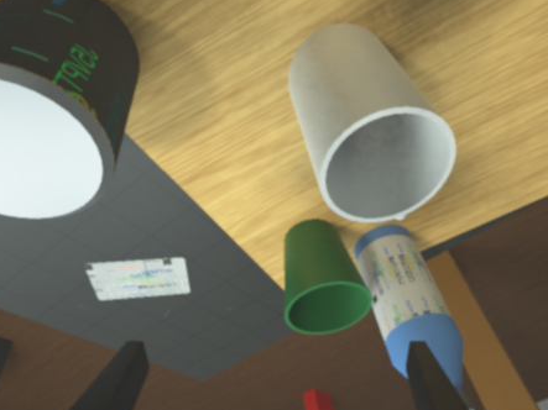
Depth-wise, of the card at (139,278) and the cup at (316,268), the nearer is the cup.
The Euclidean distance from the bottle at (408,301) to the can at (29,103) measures 28.1cm.
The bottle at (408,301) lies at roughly 31.9cm from the camera.
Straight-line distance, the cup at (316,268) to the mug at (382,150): 10.8cm.
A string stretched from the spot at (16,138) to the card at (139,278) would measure 24.7cm.
